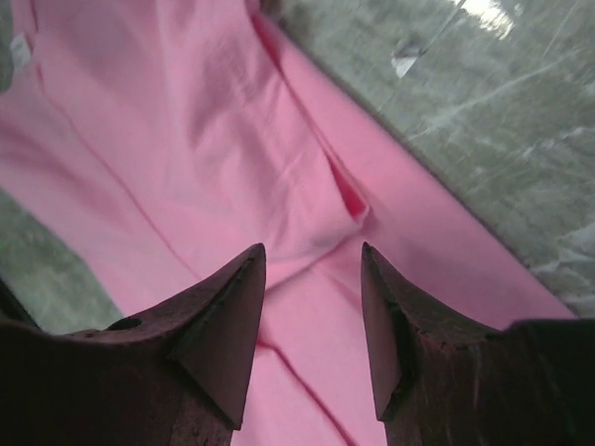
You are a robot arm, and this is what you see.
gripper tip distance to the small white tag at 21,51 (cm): 26.8
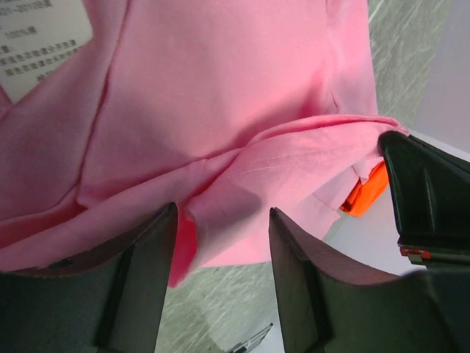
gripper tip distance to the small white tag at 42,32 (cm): 10.2
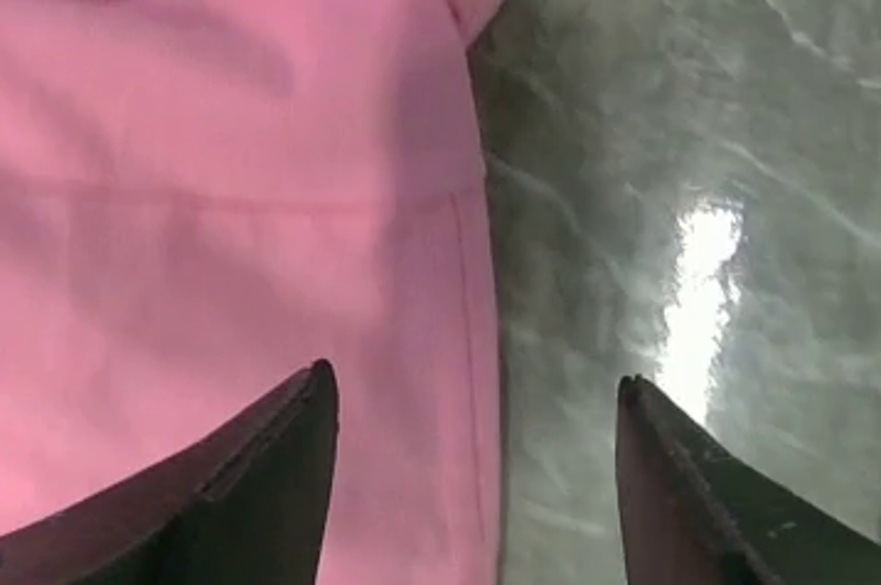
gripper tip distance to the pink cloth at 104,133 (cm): 8.2
